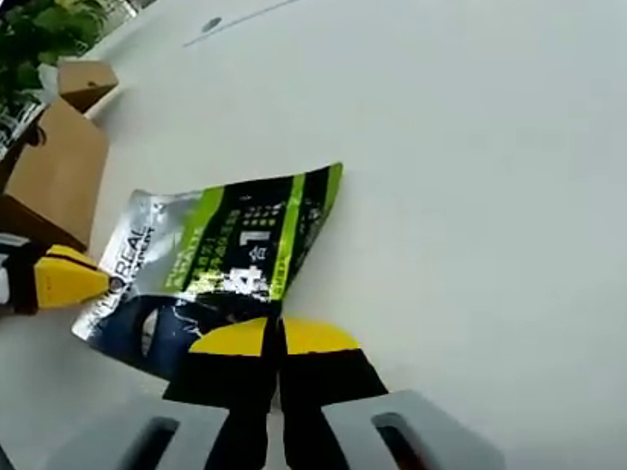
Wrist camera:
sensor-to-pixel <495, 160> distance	132 mm
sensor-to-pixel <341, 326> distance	128 mm
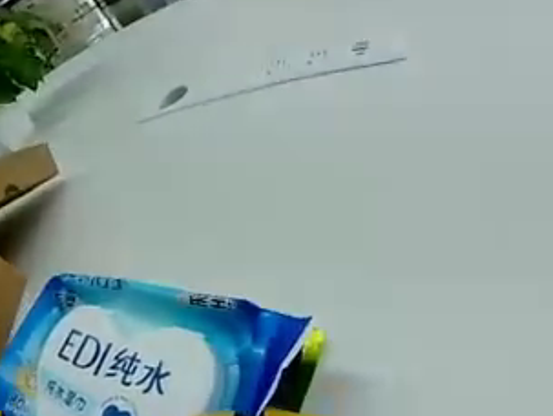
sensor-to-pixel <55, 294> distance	200 mm
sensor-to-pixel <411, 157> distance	218 mm
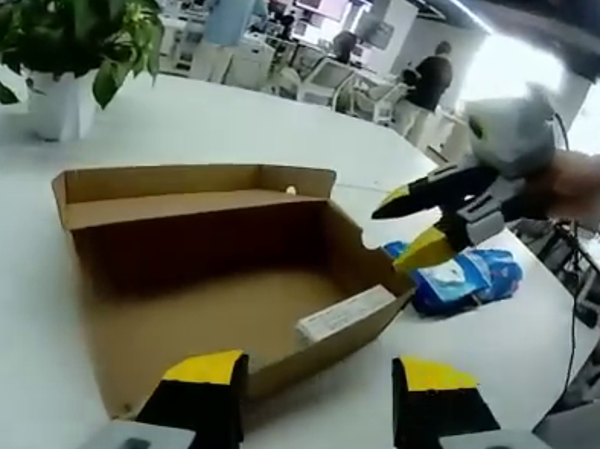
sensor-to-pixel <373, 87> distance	2831 mm
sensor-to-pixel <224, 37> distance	2208 mm
